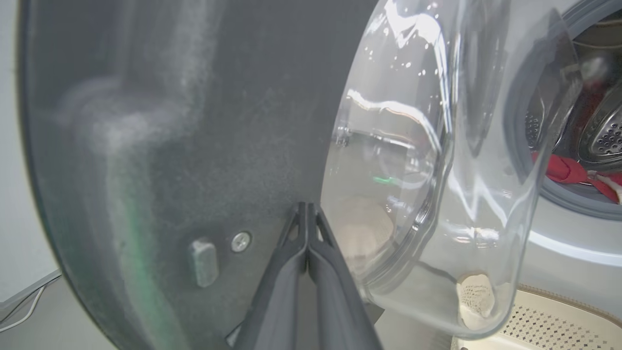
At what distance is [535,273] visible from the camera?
43.5 cm

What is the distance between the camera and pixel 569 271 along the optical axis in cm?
41.7

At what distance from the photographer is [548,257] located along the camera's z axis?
425 mm

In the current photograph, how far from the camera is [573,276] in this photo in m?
0.416

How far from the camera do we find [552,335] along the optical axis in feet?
1.476

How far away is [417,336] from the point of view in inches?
19.29

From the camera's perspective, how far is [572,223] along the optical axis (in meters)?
0.387

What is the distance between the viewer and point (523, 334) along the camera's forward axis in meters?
0.465

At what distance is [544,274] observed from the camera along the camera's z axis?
0.433 metres
